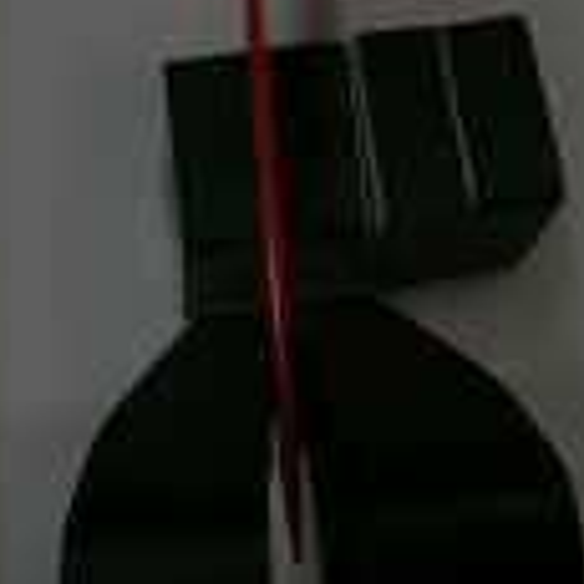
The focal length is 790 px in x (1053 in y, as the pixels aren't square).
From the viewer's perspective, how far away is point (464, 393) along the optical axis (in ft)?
0.296

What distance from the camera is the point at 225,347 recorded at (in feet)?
0.336

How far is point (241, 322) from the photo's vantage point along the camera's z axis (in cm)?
10.9

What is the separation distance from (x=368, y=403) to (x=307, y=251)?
41mm

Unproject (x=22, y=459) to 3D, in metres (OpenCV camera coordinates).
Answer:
(-0.061, 0.028, 0.178)

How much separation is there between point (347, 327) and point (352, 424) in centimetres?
1.9

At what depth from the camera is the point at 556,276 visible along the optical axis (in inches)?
7.49

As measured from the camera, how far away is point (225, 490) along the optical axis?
0.258 ft

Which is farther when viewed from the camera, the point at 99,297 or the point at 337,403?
the point at 99,297

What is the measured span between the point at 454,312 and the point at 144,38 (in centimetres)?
9.7

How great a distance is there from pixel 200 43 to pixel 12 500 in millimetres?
97

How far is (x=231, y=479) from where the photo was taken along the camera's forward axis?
0.262 feet

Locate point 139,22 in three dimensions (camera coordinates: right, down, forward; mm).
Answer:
(-42, -55, 208)

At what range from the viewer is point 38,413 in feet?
0.594

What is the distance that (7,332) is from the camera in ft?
0.610

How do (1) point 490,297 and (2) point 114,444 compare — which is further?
(1) point 490,297

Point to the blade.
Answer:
(261,58)
